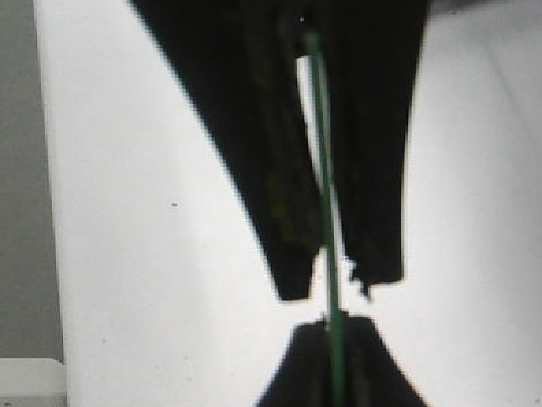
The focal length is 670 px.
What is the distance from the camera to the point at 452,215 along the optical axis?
11.64 inches

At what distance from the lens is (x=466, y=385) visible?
0.863 feet

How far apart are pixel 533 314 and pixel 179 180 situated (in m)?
0.17

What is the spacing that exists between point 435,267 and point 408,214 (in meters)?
0.03

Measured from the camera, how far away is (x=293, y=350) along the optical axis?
0.10 meters

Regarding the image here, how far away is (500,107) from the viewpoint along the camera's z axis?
31.5 cm

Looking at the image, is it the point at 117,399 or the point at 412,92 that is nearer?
the point at 412,92

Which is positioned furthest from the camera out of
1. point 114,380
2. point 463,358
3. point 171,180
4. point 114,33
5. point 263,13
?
point 114,33

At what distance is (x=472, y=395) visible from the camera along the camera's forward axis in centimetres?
26.1

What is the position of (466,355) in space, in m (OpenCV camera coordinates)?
(0.078, 0.061, 0.268)

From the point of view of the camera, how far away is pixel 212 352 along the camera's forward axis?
0.29m

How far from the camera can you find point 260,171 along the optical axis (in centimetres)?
8.4

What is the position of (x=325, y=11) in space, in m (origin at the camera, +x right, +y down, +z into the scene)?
(0.006, -0.022, 0.076)

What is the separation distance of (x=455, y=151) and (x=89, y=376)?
189 mm

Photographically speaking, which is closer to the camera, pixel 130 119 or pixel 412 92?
pixel 412 92

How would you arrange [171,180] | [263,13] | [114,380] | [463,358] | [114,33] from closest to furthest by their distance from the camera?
[263,13] → [463,358] → [114,380] → [171,180] → [114,33]

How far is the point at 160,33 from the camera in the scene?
0.08 m

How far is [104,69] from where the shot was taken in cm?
37.1

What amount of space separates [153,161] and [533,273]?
0.607 feet

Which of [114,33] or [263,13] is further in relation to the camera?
[114,33]

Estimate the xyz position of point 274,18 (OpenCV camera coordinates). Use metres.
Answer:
(0.000, -0.020, 0.073)

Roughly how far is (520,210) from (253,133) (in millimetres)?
238

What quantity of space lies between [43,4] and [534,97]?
27.9 cm
